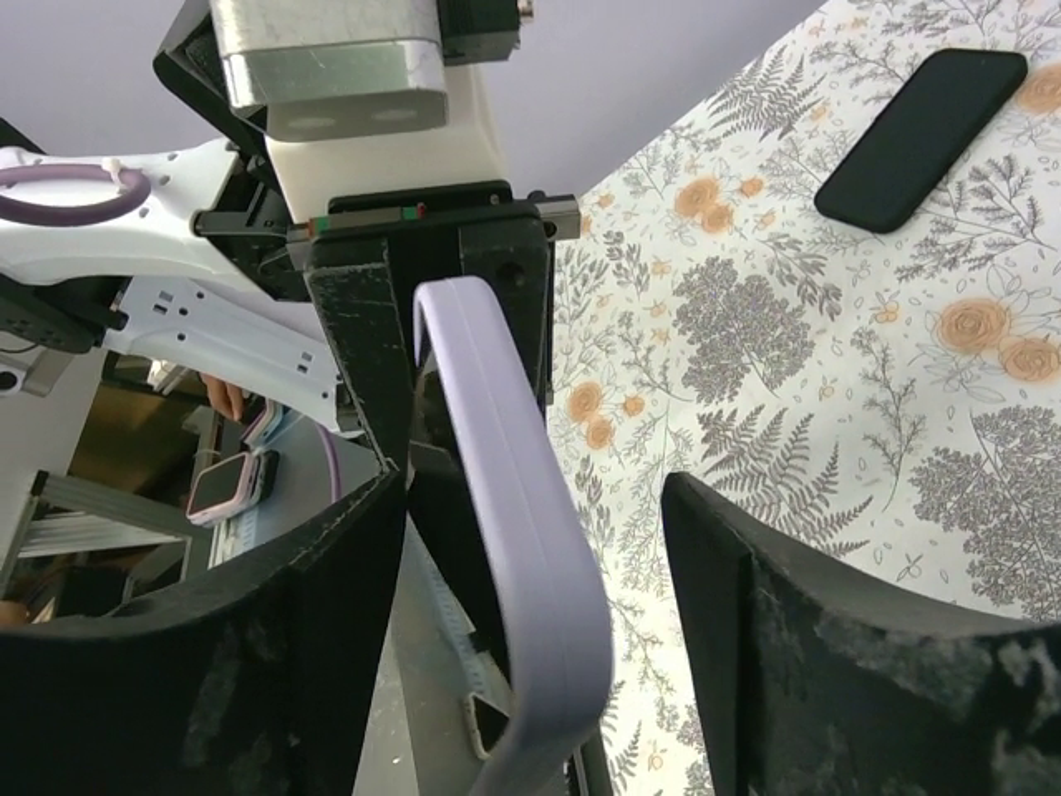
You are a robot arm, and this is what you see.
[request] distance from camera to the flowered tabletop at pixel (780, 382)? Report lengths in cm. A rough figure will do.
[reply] 48 cm
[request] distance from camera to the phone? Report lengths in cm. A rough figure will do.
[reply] 47 cm
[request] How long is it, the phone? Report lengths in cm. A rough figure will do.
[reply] 16 cm
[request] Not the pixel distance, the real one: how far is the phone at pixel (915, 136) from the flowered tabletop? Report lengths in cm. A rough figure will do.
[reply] 21 cm
